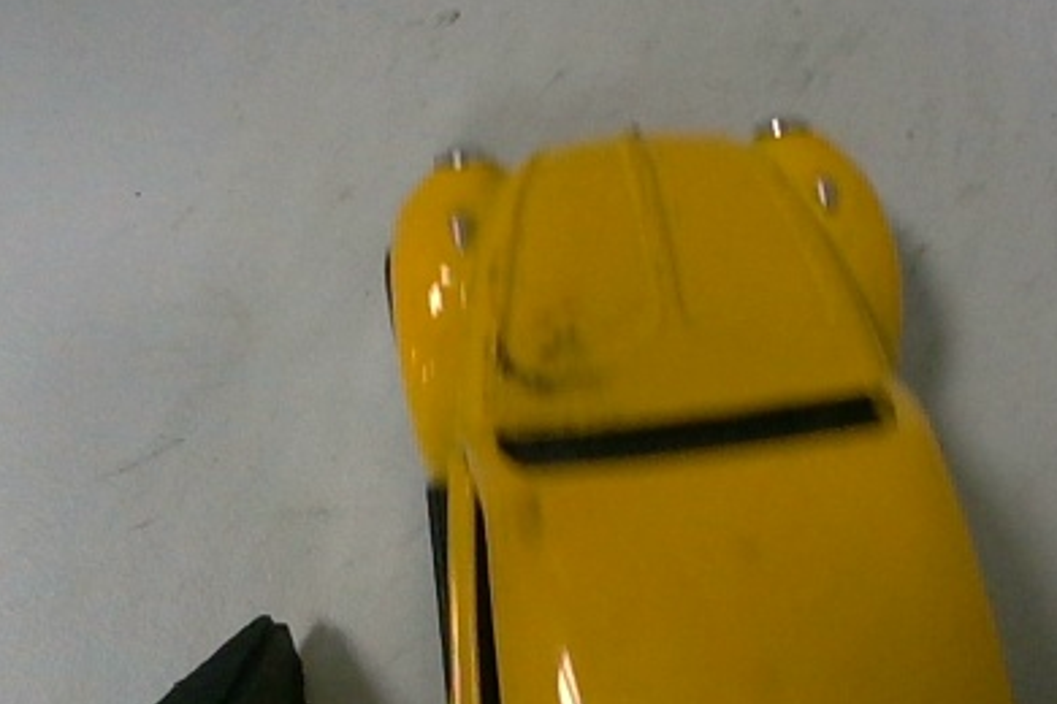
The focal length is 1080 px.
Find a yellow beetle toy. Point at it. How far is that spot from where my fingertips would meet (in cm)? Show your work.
Where the fingertips would meet: at (682, 634), depth ≈ 10.0 cm
Yellow beetle toy: at (708, 569), depth ≈ 8.0 cm
Ahead = object depth − fingertip depth = 8.0 − 10.0 = -2.0 cm
Right of the fingertips ≈ 0.0 cm
Down from the fingertips ≈ -0.9 cm
Straight-line distance = √(ahead² + right² + down²) = √((-2.0)² + 0.0² + (-0.9)²) = 2.2 cm
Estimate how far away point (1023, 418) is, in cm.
11.8
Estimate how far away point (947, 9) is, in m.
0.13
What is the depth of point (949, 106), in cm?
12.9
